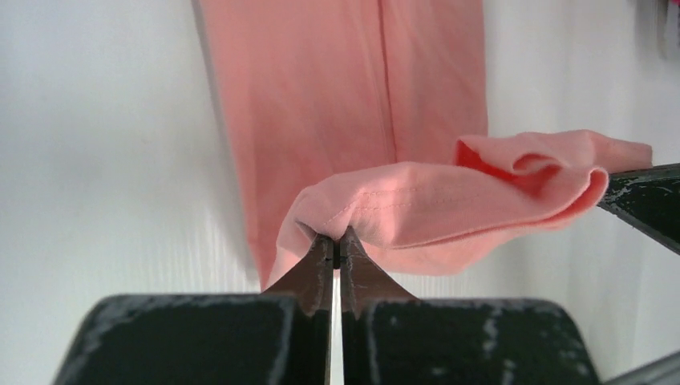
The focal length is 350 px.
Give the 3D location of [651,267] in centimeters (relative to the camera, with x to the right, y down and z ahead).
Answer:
(41.5, 10.0, 45.8)

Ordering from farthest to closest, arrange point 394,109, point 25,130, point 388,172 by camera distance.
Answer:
point 394,109, point 25,130, point 388,172

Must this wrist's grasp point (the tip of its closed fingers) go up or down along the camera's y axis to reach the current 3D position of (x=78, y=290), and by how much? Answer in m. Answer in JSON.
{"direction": "down", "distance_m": 0.038}

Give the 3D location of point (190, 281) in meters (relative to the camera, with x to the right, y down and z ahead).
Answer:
(-0.099, 0.057, 0.224)

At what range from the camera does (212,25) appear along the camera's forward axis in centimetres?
21.7

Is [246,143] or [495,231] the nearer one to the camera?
[495,231]

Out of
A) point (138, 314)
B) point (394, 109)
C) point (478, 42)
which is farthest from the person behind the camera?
point (478, 42)

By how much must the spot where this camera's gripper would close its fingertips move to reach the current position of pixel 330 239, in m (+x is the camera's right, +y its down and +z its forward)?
(-0.003, -0.002, -0.022)

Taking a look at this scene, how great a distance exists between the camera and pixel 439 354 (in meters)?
0.031

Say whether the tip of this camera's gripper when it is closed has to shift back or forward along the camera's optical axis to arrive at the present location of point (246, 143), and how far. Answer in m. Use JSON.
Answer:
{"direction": "forward", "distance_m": 0.081}

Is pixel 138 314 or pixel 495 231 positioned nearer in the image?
pixel 138 314

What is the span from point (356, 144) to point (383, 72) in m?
0.061

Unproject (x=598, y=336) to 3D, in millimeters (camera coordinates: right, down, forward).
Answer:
(315, 177, 420)

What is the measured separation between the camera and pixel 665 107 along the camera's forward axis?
44.0 centimetres

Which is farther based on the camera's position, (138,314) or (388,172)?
(388,172)

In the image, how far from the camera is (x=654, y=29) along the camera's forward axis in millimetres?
417

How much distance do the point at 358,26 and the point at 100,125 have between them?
0.601 ft

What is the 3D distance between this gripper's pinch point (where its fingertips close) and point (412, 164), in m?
0.045

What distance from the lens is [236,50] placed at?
223 millimetres

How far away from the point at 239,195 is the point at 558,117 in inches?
12.99

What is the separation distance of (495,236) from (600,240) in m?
0.349

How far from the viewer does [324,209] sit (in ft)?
0.437

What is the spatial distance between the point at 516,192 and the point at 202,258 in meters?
0.189

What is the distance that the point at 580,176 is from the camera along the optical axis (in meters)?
0.149

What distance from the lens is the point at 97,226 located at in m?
0.200

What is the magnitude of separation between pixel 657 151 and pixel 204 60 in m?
0.541

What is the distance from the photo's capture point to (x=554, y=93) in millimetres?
352
